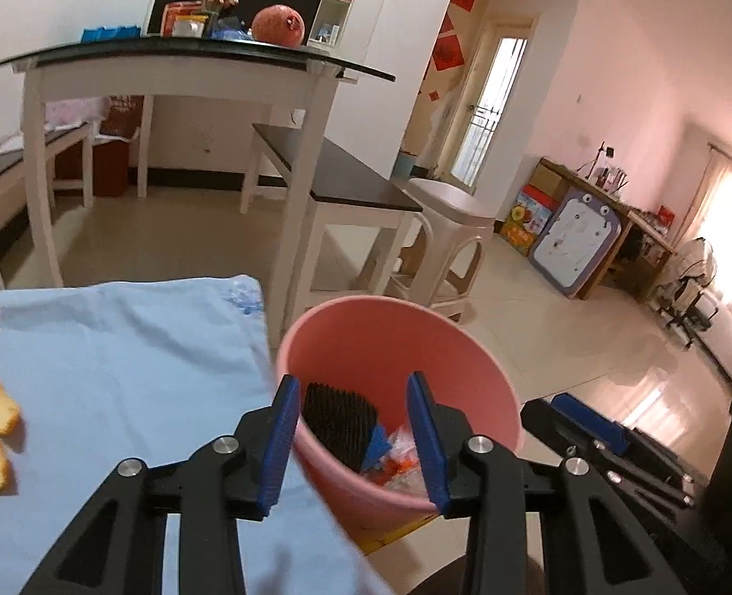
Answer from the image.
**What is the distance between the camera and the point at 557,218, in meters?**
approx. 2.102 meters

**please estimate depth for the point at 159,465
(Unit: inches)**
approx. 6.8 inches

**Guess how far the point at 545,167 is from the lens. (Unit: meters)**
approx. 2.166 meters

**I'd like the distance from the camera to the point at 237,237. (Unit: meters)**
approx. 1.339 meters

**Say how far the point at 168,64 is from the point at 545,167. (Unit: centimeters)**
approx. 255.1 centimeters

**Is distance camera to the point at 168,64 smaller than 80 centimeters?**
yes

